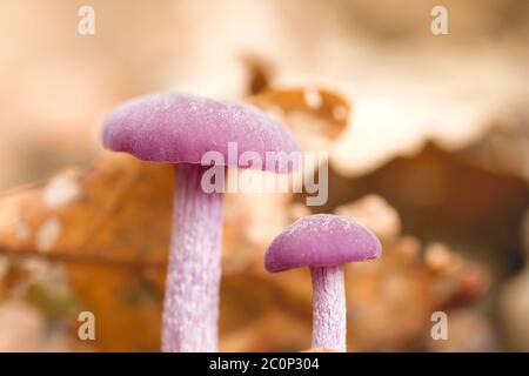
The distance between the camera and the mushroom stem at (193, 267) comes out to 157 mm.
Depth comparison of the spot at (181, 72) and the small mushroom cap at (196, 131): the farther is the spot at (181, 72).
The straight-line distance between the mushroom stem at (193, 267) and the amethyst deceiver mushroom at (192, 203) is 11 mm.
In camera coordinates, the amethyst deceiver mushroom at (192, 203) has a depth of 158 mm.
